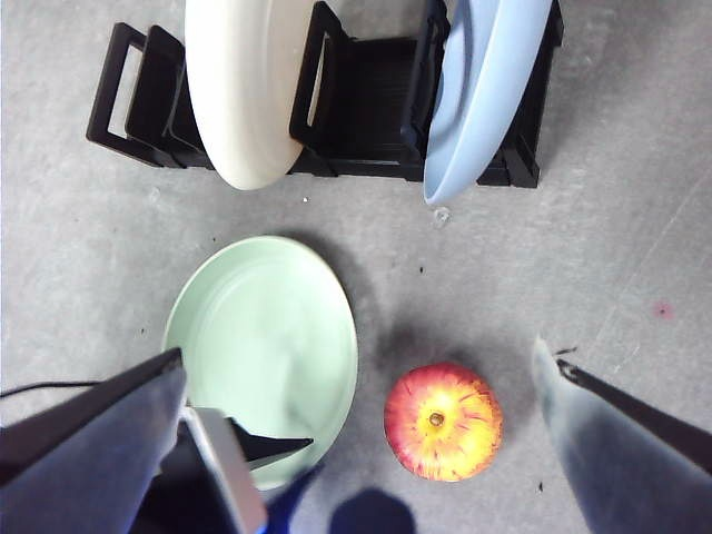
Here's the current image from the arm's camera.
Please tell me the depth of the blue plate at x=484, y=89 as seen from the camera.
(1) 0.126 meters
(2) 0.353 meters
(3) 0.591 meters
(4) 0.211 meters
(4) 0.211 meters
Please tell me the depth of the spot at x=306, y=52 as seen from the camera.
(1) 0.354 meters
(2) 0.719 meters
(1) 0.354 meters
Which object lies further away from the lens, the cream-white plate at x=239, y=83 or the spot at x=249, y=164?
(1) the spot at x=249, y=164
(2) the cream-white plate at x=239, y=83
(1) the spot at x=249, y=164
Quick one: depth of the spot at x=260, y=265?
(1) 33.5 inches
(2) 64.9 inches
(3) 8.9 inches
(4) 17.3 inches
(4) 17.3 inches
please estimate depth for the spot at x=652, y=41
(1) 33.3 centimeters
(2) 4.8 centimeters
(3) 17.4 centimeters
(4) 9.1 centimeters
(1) 33.3 centimeters
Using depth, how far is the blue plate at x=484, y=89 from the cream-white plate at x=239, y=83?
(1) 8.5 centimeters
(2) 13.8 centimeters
(2) 13.8 centimeters
